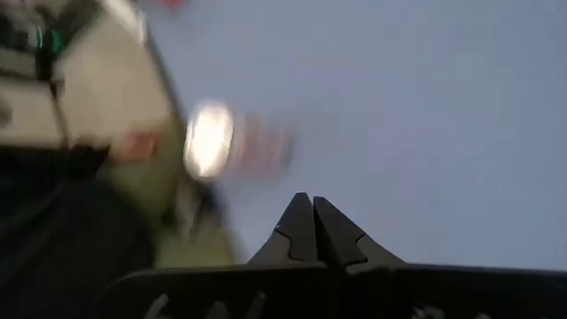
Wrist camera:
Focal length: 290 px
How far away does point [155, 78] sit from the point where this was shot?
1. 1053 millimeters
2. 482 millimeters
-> 2.
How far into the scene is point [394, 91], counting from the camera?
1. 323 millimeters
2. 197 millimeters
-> 1.
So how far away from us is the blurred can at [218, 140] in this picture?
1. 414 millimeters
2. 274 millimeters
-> 2.
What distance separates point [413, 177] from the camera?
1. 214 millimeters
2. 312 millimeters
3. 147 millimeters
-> 2.
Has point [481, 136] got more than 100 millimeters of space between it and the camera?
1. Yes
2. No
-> 1.
